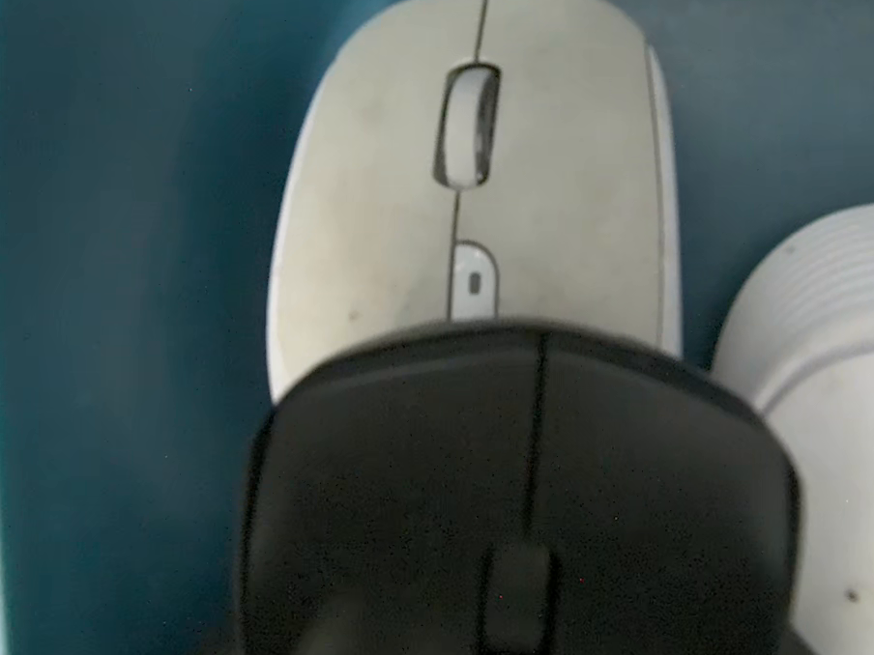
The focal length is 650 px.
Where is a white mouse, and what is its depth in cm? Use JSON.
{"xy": [479, 193], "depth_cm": 8.8}
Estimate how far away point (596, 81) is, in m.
0.090
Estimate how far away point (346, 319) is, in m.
0.087
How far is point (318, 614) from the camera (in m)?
0.060
